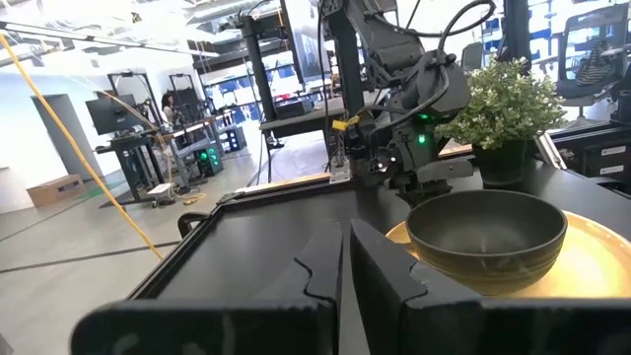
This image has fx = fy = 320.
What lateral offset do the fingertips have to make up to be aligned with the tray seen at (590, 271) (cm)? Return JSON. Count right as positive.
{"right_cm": 26}

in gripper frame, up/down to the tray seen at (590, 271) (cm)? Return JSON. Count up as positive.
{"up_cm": -14}

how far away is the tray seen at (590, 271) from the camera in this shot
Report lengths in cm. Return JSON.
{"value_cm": 32}

